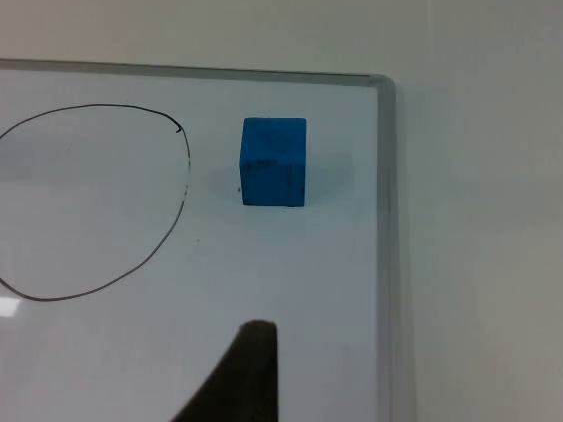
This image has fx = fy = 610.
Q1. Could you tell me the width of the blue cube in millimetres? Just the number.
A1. 48

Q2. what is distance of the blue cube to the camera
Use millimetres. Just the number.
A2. 438

